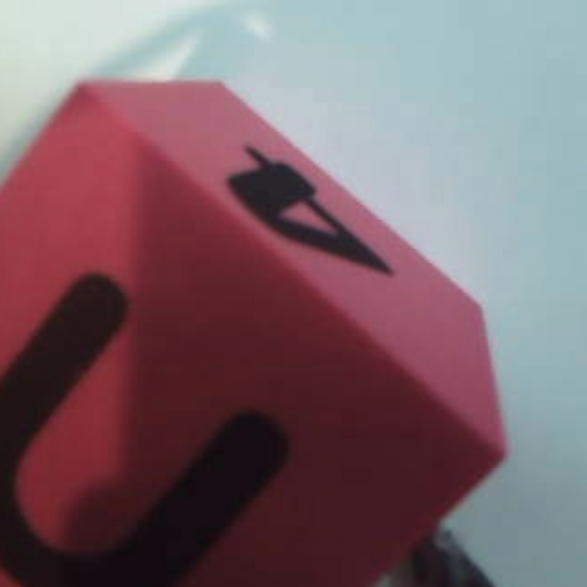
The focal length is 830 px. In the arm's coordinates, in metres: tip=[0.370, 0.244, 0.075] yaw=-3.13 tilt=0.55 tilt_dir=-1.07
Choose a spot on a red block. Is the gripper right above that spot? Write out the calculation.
Red block: pixel (181, 386)
Going straight down, the gripper lands at: (157, 496)
Gap right in the image: about 0.009 m
Gap up in the image: about 0.019 m
Image right, in the arm's axes = (cos(yaw), sin(yaw)) = (cos(-3.13), sin(-3.13)) = (-1.000, -0.012)
Image up, in the arm's axes = (-sin(yaw), cos(yaw)) = (0.012, -1.000)
Move = gap right * image right + gap up * image up = 0.009 * (-1.000, -0.012) + 0.019 * (0.012, -1.000) = (-0.009, -0.019) m
Goal = tip + move = (0.370, 0.244) + (-0.009, -0.019) = (0.361, 0.225) m
Length of the move = sqrt((-0.009)^2 + (-0.019)^2) = 0.021 m
Lined up (within 0.02 m)? 0.021 >= 0.02, so no
